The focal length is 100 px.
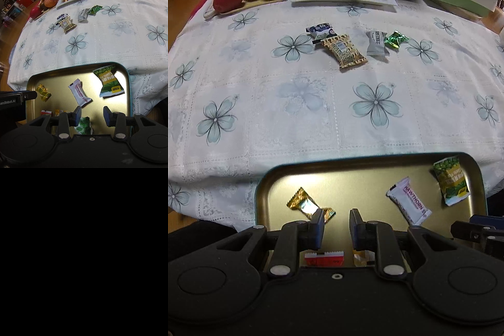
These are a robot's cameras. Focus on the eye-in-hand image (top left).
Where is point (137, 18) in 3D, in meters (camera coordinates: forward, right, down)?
(0.214, 0.160, -0.206)

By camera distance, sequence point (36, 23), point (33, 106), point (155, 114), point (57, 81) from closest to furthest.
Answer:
point (57, 81) < point (33, 106) < point (155, 114) < point (36, 23)

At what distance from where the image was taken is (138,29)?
0.688 feet

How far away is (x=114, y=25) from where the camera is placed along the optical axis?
0.796ft

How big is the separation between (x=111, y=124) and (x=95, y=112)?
0.13 metres

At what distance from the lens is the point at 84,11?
276 mm

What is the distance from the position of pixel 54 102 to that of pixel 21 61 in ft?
1.04

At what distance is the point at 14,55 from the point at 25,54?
7.03 inches

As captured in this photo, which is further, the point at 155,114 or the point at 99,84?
the point at 155,114

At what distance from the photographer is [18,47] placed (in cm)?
48.1

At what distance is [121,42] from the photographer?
0.736ft

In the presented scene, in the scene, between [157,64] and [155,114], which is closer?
[157,64]

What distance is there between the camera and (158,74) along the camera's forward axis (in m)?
0.18

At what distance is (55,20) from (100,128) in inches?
18.24

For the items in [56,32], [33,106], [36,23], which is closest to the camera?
[33,106]

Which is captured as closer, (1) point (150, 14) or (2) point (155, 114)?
(1) point (150, 14)

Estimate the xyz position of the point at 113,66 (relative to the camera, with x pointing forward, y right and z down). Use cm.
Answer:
(20.0, 6.5, -3.8)

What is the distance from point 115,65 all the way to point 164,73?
12.1cm

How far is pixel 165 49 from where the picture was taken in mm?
170

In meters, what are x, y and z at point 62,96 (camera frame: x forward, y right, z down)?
(0.261, -0.061, 0.035)

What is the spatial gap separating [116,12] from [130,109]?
30.7 cm

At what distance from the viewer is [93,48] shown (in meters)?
0.25

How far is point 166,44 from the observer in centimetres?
17.0
